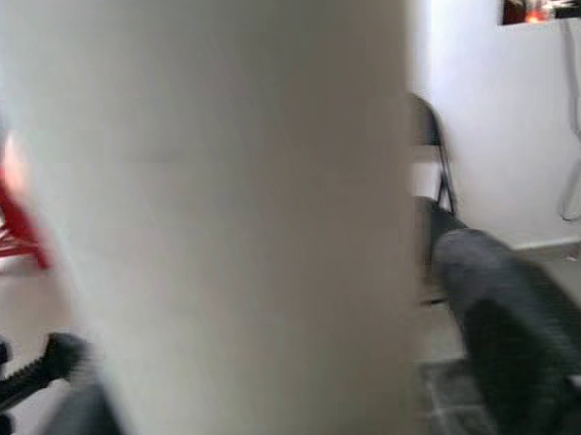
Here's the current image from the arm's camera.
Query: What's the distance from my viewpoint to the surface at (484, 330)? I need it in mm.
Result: It's roughly 73 mm from the lens.
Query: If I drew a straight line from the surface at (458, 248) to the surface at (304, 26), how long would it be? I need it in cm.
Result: Close to 5.9 cm.
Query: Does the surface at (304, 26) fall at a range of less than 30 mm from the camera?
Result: no
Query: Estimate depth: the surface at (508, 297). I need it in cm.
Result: It's roughly 6.8 cm from the lens.
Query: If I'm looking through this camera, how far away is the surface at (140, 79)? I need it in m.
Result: Roughly 0.043 m from the viewpoint.
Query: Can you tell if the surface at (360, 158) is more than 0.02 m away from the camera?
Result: yes
